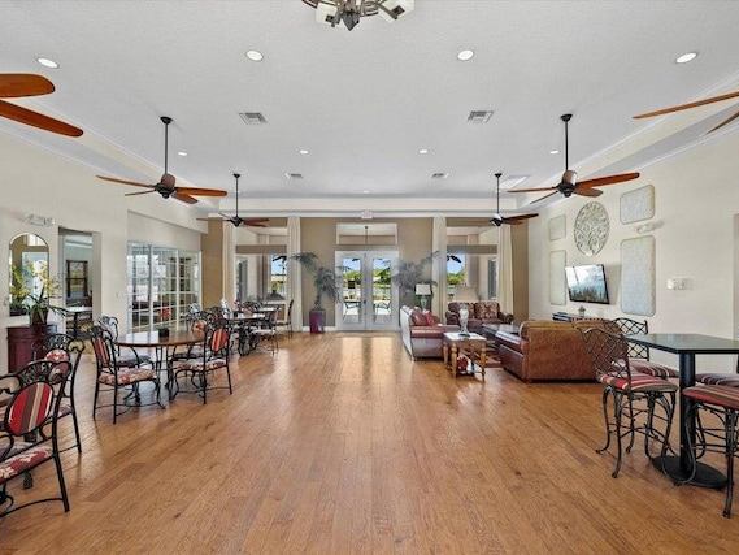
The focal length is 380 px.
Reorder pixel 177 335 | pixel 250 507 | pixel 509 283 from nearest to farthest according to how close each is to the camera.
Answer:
pixel 250 507 < pixel 177 335 < pixel 509 283

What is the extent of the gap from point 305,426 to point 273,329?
4.62 m

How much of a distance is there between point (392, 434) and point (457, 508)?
1.22 metres

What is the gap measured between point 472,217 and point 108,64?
372 inches

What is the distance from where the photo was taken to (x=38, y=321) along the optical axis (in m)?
5.36

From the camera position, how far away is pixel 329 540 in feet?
7.17

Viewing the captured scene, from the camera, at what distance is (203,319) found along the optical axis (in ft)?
20.3

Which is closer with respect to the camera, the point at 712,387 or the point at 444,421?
the point at 712,387

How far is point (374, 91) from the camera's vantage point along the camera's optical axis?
461 cm

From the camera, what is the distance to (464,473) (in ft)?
9.57

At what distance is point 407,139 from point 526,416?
4384 millimetres

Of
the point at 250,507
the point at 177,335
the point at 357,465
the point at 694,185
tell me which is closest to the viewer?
the point at 250,507

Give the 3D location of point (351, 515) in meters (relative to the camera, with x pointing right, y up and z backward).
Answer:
(-0.11, -1.49, -2.41)

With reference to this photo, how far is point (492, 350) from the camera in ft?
24.5

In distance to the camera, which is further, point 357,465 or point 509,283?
point 509,283

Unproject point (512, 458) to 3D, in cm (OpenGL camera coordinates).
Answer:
(118, -149, -318)

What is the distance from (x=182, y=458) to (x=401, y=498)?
73.0 inches

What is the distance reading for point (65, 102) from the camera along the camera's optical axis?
4.75 meters

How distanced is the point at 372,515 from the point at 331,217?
31.8 ft

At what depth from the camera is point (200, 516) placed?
7.80 feet

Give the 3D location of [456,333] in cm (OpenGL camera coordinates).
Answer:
(150, -96, -664)

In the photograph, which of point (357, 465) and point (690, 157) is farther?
point (690, 157)

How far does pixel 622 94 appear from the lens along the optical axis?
4684mm
